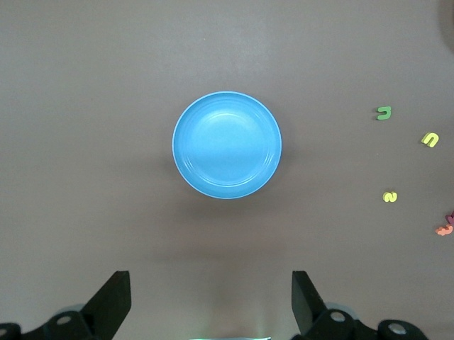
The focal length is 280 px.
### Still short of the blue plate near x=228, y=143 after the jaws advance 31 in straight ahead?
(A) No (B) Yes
(A)

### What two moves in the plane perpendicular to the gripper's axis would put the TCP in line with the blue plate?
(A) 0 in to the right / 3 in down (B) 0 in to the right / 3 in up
(B)

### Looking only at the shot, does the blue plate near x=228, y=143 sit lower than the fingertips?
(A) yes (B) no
(B)

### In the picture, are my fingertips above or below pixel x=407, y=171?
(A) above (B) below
(B)

